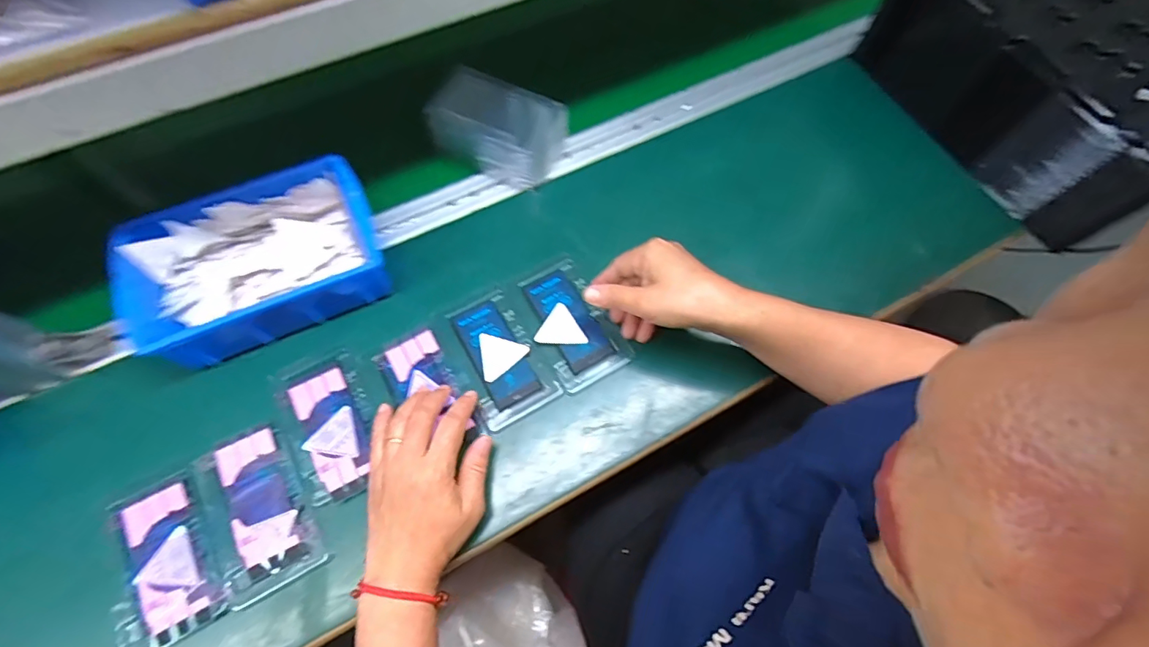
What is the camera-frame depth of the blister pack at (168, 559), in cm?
38.3
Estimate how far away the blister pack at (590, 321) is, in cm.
47.3
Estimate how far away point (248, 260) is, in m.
0.422
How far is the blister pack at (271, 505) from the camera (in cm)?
39.9
